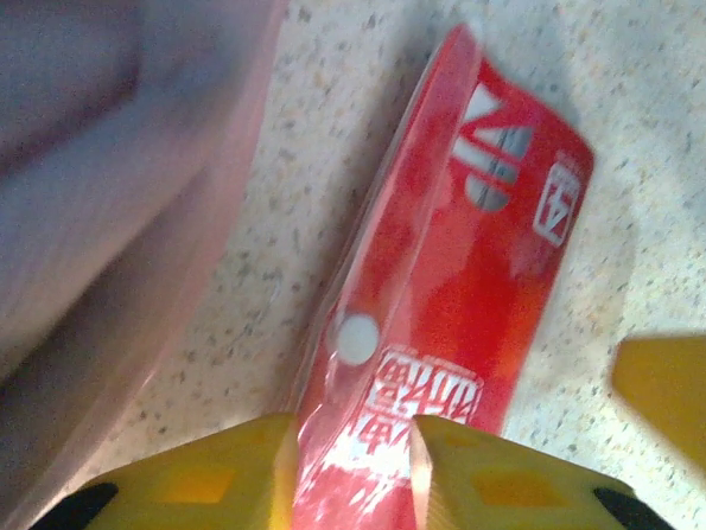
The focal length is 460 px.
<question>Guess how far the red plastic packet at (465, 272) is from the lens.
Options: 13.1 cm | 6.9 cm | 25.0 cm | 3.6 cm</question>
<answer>13.1 cm</answer>
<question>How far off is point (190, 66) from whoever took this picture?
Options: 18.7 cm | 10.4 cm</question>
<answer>10.4 cm</answer>
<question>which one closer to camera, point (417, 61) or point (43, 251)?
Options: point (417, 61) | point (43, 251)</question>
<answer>point (43, 251)</answer>
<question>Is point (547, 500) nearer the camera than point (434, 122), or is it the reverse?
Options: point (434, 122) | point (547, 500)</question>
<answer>point (547, 500)</answer>
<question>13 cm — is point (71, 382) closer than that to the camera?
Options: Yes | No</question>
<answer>Yes</answer>
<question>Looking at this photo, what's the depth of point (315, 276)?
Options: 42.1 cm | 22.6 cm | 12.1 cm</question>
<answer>12.1 cm</answer>
